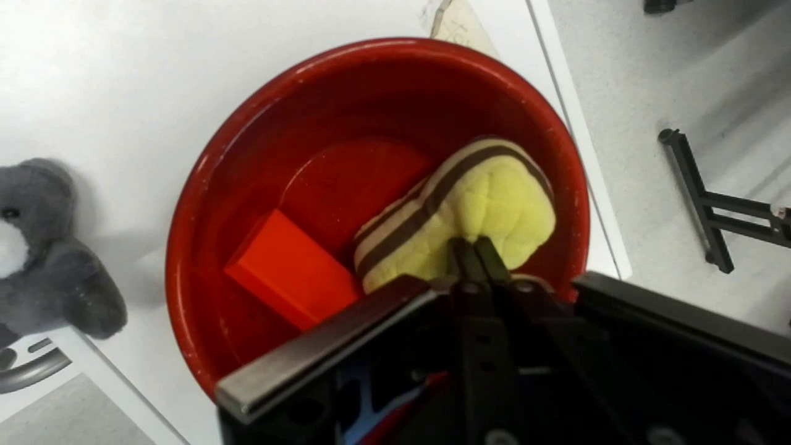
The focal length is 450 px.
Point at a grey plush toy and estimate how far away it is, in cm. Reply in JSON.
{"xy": [59, 291], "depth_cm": 15.1}
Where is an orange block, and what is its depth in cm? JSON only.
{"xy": [281, 264], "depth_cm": 17.8}
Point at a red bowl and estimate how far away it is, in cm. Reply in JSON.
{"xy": [350, 127], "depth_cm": 18.9}
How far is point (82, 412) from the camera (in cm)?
107.9
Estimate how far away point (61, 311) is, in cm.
15.4
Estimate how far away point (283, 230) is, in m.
0.186
